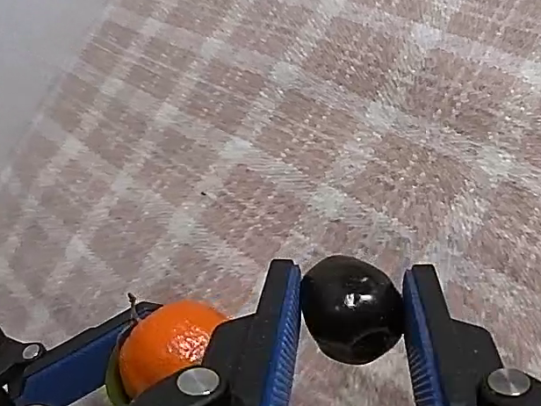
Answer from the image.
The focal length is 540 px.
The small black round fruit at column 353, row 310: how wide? Close to 2.1 centimetres.
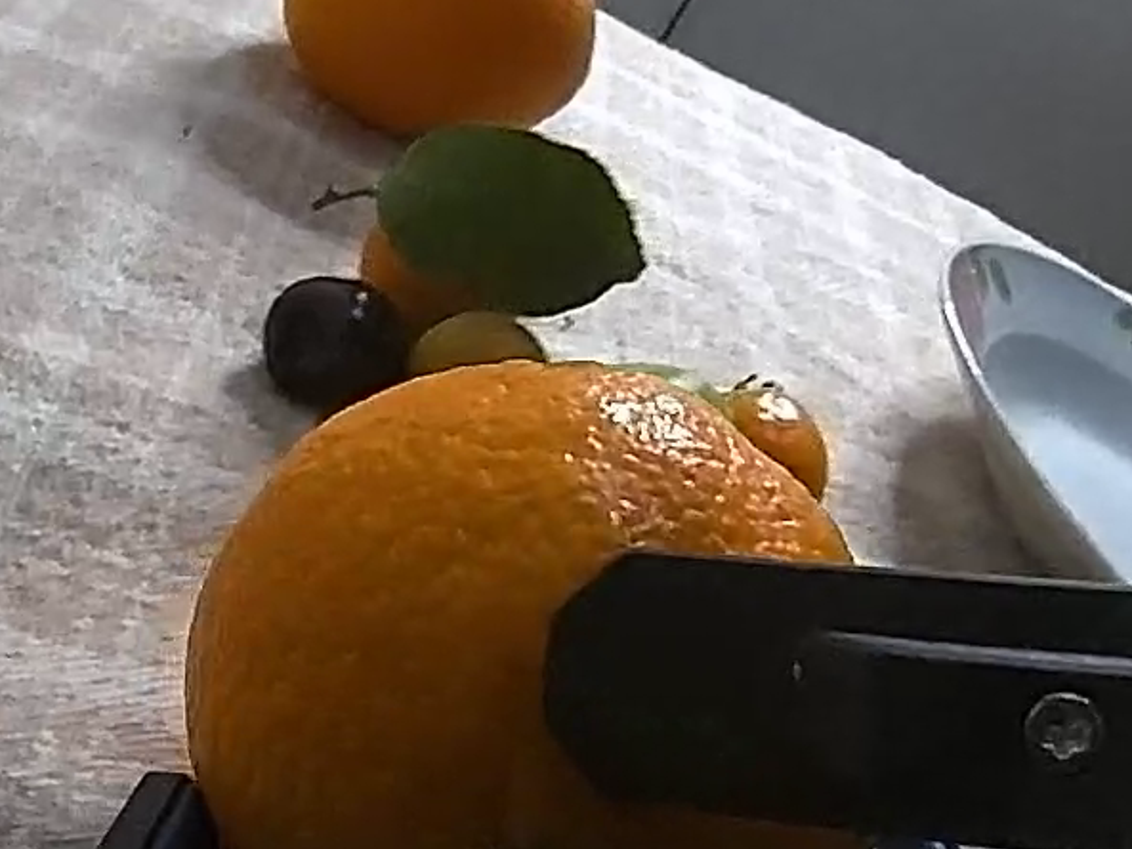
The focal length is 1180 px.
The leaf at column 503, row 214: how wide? Close to 3.1 centimetres.
